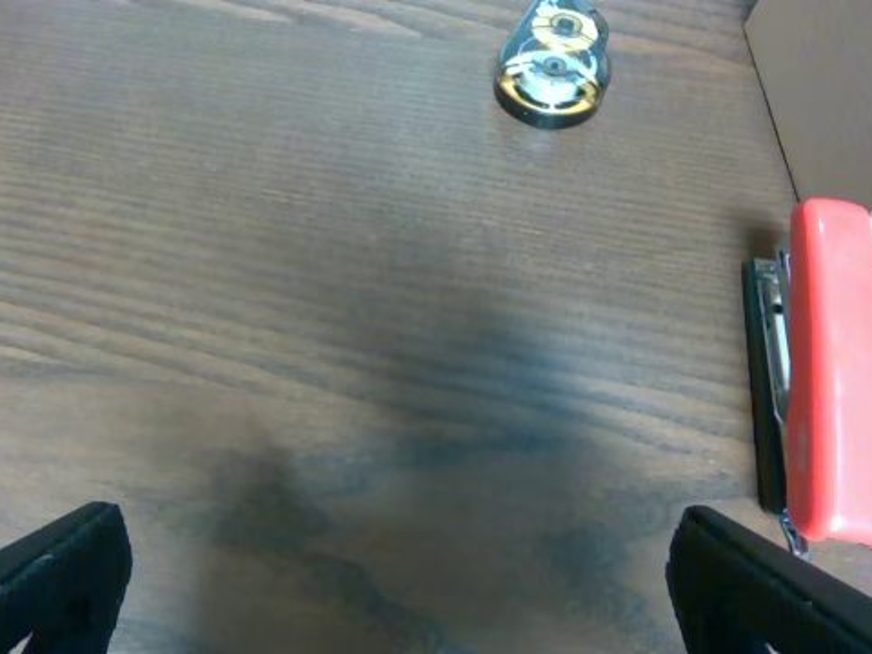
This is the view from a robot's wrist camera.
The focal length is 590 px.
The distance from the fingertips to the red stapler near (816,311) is 143 mm.
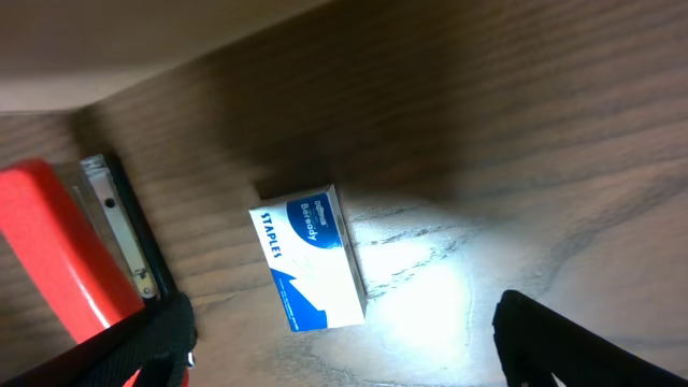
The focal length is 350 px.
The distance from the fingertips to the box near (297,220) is 39 mm.
